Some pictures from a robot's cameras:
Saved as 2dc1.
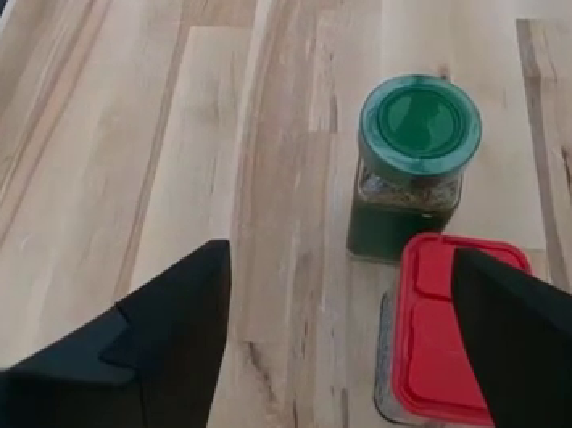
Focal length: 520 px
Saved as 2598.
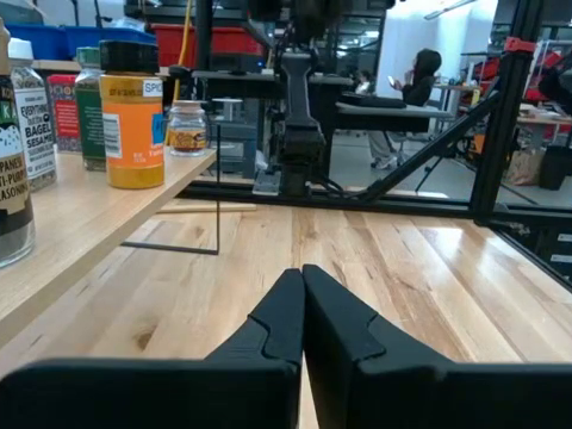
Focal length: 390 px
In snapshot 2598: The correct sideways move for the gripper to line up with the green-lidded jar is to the left.
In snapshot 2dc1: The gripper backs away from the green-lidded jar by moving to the left.
